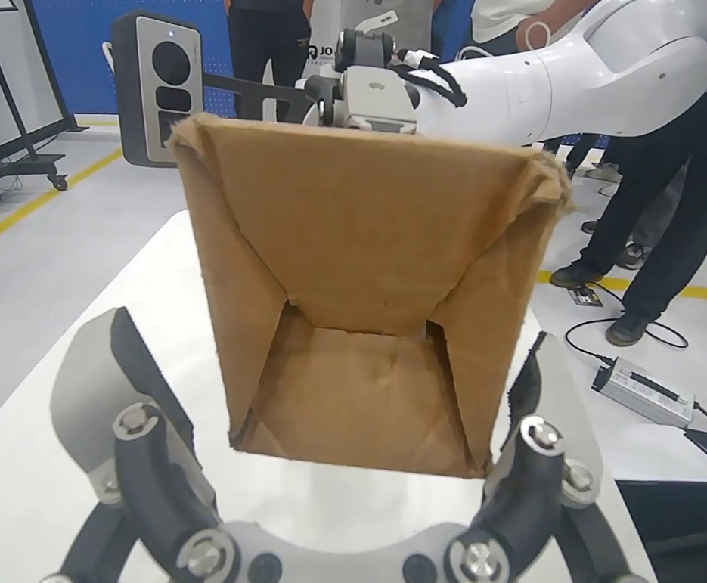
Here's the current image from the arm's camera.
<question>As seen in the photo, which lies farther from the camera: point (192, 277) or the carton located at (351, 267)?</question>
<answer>Point (192, 277) is the more distant one.</answer>
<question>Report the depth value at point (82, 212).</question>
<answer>It's about 186.9 cm away.</answer>
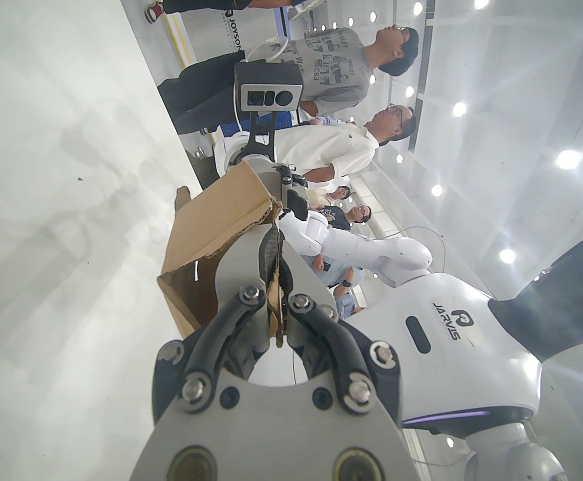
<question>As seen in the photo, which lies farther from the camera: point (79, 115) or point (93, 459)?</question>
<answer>Point (79, 115) is the more distant one.</answer>
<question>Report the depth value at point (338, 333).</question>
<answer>It's about 7.4 cm away.</answer>
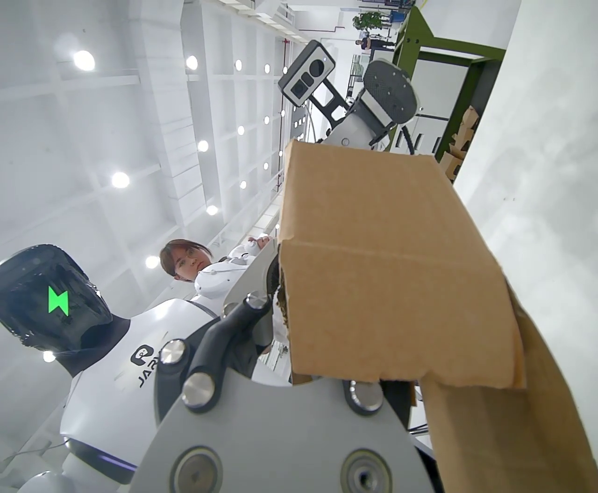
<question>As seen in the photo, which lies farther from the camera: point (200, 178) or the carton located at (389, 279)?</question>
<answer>Point (200, 178) is the more distant one.</answer>
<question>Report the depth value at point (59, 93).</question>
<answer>It's about 248.1 cm away.</answer>
